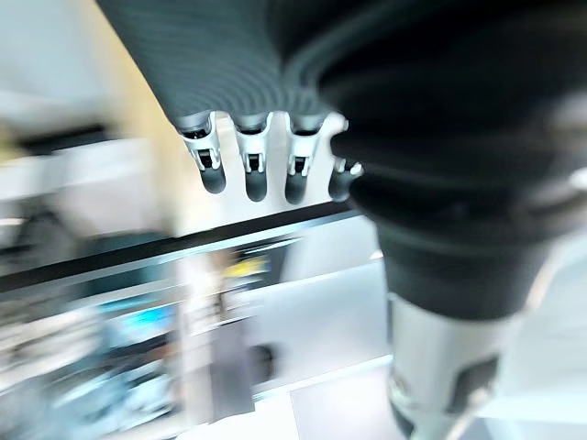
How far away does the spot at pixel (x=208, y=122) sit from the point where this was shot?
10.7 centimeters or so.

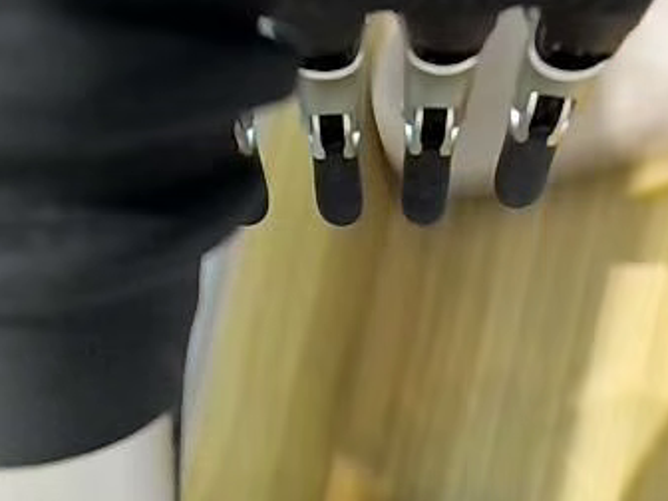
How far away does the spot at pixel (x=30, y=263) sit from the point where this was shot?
4.7 centimeters or so.

